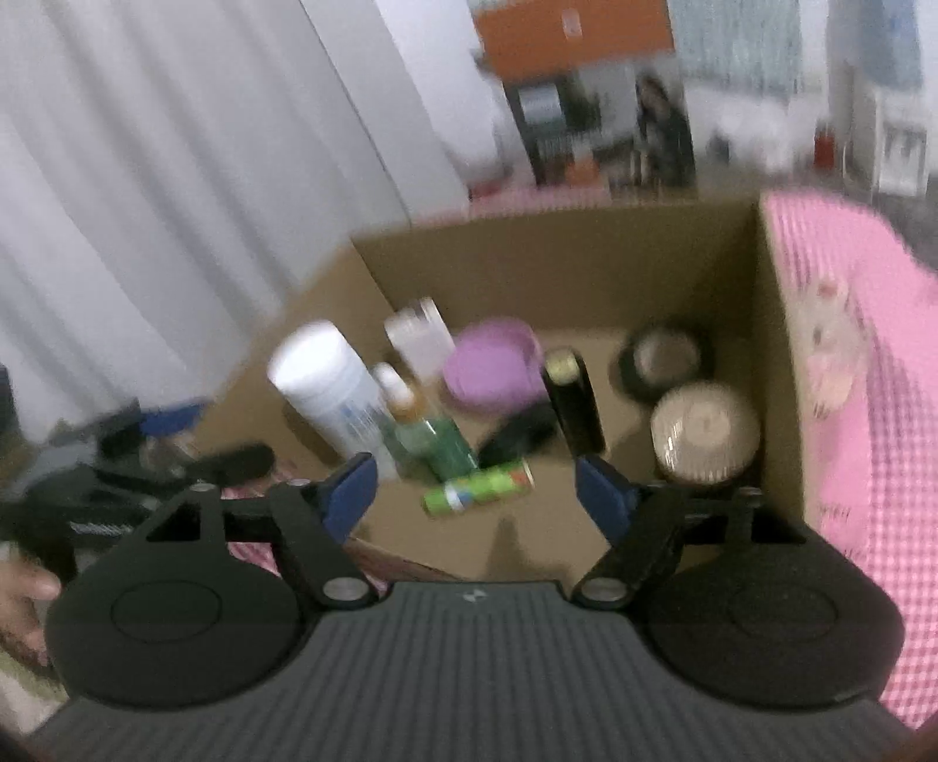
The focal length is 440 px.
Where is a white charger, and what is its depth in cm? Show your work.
Location: (418, 340)
Endpoints: (400, 357), (448, 330)
Apparent span = √((448 - 400)² + (357 - 330)²) = 55 px
Physical span ≈ 4.5 cm
Distance = focal length × physical span / apparent span = 440 × 4.5 / 55 = 36.0 cm
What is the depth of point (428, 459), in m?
0.262
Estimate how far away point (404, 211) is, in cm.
161.0
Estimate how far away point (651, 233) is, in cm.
24.6
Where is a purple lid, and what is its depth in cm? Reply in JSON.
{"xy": [493, 364], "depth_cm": 32.8}
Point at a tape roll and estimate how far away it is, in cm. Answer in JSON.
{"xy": [666, 358], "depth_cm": 27.2}
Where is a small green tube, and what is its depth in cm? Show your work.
Location: (478, 487)
Endpoints: (423, 507), (531, 471)
Apparent span = √((531 - 423)² + (507 - 471)²) = 114 px
Physical span ≈ 7.1 cm
Distance = focal length × physical span / apparent span = 440 × 7.1 / 114 = 27.4 cm
